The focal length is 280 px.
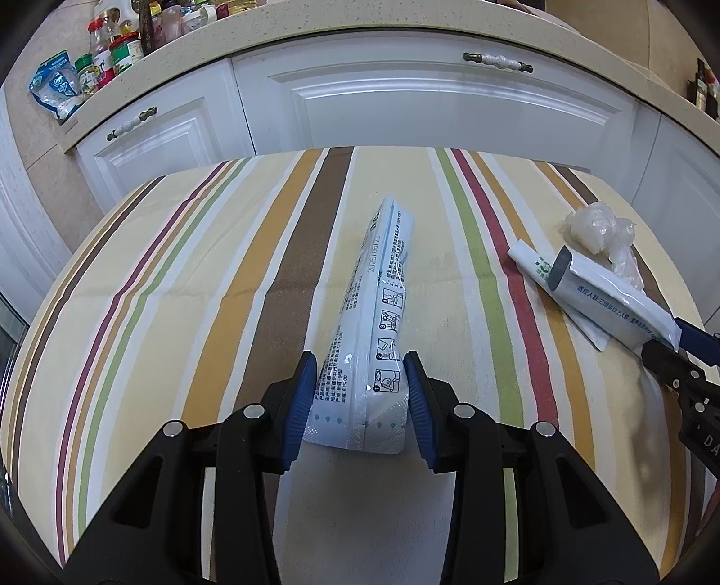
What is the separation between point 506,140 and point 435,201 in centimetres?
31.7

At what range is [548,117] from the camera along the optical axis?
0.335 meters

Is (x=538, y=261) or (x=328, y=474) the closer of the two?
(x=328, y=474)

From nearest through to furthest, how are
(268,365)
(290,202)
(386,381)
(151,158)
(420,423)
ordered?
(420,423)
(386,381)
(268,365)
(290,202)
(151,158)

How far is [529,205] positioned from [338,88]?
0.305 m

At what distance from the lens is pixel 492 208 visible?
0.670ft

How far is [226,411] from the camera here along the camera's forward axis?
117 millimetres

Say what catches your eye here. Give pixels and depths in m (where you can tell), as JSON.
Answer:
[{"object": "blue pouch", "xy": [56, 88]}, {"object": "beige countertop", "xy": [360, 13]}, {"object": "striped tablecloth", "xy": [179, 288], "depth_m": 0.174}, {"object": "bag", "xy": [598, 229]}]

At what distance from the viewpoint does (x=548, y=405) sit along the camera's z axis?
0.339 feet

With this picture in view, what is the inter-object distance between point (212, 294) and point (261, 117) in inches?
12.88

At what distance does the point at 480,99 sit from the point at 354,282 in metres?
0.403

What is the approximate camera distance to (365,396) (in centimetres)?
10.2

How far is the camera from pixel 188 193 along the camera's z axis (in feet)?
0.911

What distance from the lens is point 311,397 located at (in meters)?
0.105

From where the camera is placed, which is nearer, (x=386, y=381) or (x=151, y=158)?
(x=386, y=381)

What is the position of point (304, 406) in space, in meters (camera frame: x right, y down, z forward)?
(-0.021, 0.042, 0.095)

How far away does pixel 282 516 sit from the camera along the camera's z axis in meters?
0.085

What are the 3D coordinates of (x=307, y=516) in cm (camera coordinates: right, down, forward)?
(-2.2, 9.3, 8.5)
